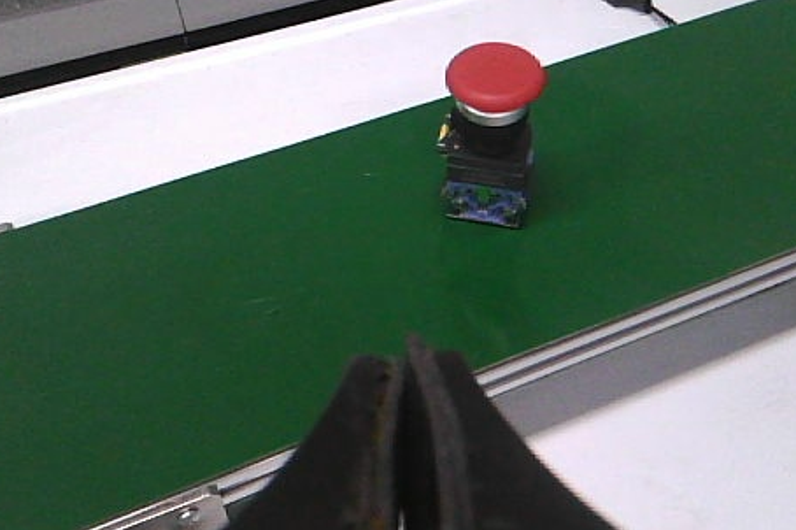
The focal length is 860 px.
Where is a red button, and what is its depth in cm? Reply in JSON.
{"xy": [493, 76], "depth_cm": 31.3}
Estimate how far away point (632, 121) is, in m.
0.413
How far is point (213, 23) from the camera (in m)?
0.573
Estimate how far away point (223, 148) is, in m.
0.509
